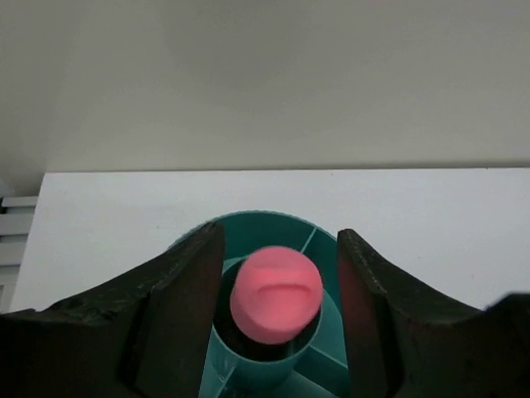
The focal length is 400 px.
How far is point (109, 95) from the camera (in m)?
0.310
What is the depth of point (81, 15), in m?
0.253
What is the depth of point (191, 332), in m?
0.107
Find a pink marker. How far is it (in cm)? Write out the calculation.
Pixel: (277, 292)
Endpoints: (260, 343), (291, 250)
Apparent span = sqrt((291 - 260)^2 + (343 - 250)^2) = 98 px
Real span ≈ 4.7 cm
Distance = focal length * real span / apparent span = 400 * 4.7 / 98 = 19.2 cm
